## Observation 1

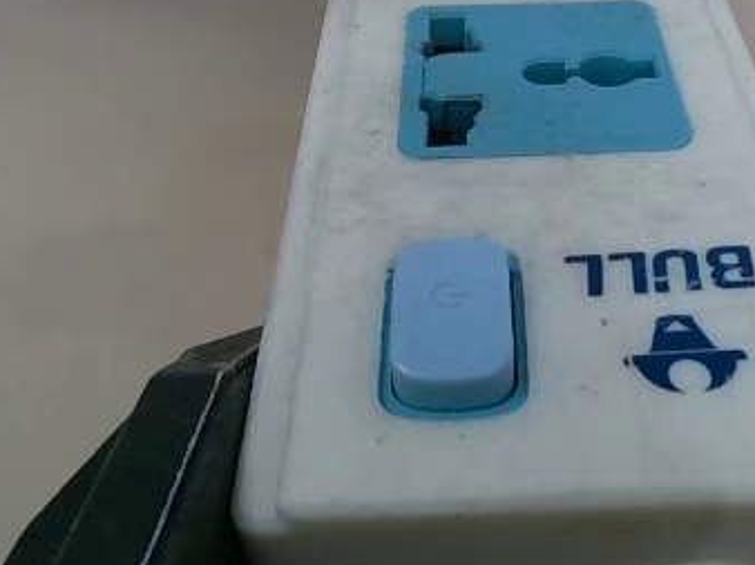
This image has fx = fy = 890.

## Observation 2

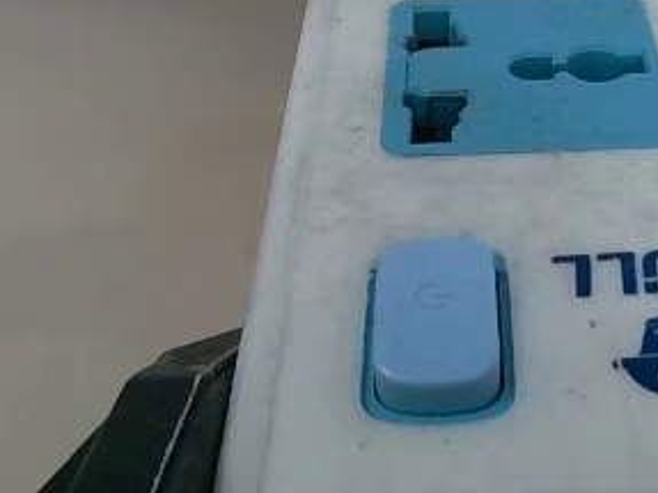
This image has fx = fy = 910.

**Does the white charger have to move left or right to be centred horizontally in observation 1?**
left

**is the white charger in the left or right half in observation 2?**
right

